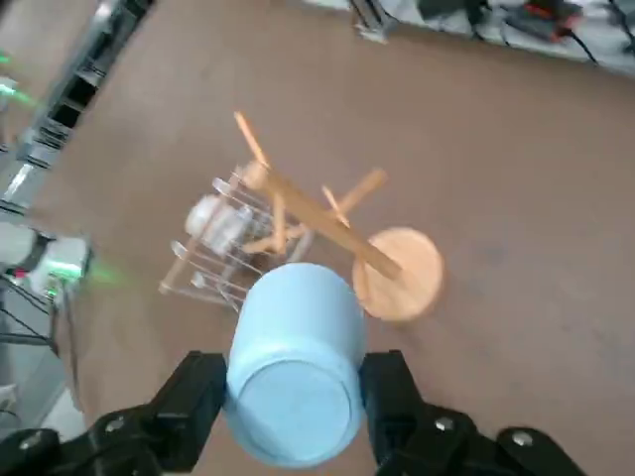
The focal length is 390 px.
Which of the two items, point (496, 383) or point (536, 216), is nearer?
point (496, 383)

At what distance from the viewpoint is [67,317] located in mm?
1122

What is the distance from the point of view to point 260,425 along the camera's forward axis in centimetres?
13.3

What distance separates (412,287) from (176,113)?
3.162 ft

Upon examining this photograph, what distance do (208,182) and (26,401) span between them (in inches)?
105.21

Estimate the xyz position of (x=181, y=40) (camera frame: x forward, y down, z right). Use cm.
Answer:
(133.7, -71.0, -49.0)

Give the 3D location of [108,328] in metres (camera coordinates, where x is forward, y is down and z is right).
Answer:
(1.011, 0.230, -0.562)

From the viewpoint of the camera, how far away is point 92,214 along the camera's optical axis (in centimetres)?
127.6

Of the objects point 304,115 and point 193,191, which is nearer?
point 304,115

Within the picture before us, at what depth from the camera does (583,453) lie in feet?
1.379

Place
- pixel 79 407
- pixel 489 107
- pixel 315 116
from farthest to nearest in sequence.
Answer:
pixel 79 407
pixel 315 116
pixel 489 107

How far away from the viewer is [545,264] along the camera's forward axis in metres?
0.501

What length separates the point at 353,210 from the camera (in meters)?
0.698

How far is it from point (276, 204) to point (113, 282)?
35.78 inches

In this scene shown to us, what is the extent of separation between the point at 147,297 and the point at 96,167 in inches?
27.72

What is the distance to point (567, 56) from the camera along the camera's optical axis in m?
0.573

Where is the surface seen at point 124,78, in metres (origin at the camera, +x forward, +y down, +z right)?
(1.518, -0.652, -0.782)

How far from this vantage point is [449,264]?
570mm

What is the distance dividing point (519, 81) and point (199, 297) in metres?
0.649

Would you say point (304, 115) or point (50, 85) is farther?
point (50, 85)

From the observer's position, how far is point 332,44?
880mm

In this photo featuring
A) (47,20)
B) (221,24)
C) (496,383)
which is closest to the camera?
(496,383)

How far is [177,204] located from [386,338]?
2.273 ft
